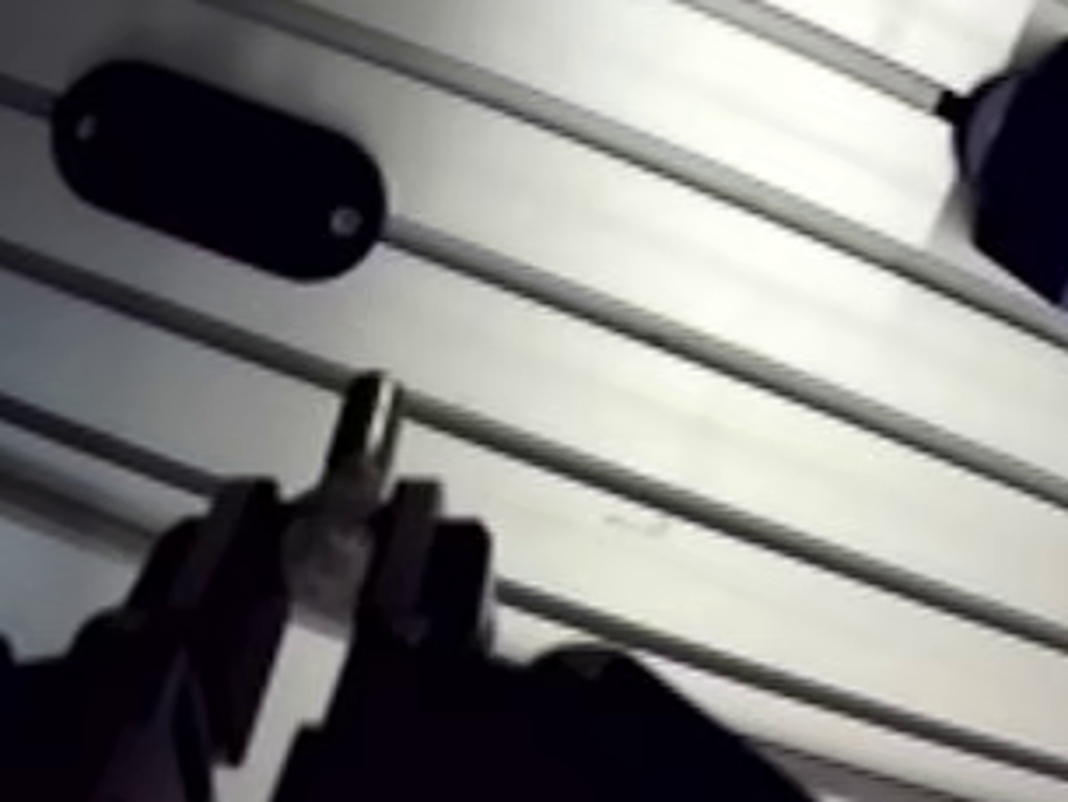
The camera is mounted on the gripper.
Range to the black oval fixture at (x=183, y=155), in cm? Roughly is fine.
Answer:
It's roughly 37 centimetres from the lens.
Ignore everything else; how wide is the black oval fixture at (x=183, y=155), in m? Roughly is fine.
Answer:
My estimate is 0.04 metres.
